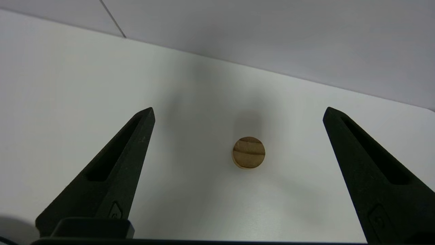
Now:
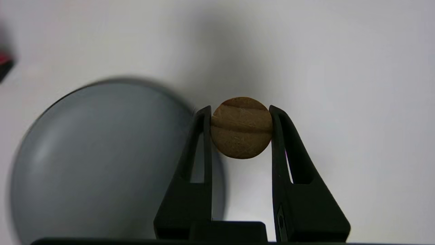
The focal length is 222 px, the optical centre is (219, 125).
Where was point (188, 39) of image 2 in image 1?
[41, 160]
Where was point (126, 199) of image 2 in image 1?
out of view
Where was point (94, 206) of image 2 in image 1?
out of view
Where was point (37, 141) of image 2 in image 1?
out of view
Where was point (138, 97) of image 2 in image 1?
out of view
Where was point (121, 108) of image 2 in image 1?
out of view
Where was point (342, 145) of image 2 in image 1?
out of view
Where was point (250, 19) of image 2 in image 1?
[111, 125]
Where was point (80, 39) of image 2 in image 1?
out of view
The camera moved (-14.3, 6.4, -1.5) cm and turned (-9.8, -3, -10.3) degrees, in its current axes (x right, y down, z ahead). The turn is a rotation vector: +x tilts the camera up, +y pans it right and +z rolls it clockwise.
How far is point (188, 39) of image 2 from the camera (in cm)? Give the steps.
Match in image 1: (41, 160)
Lens distortion: small
Without the rotation = (41, 160) rotated by (9.8, 3, 10.3) degrees = (59, 91)
Parallax in x = 59 - 188 = -129 px
Pixels from centre = 59 - 219 = -160 px
Depth = (focal length × move right - pixels from centre × move ahead) / parallax = (222 × (-14.3) - (-160) × (-1.5)) / (-129) = (-3174.6 - 240) / (-129) = -3414.6 / (-129) = 26.5 cm
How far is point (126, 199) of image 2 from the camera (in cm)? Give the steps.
Match in image 1: out of view, so can't triangulate
Depth ≈ 24.0 cm
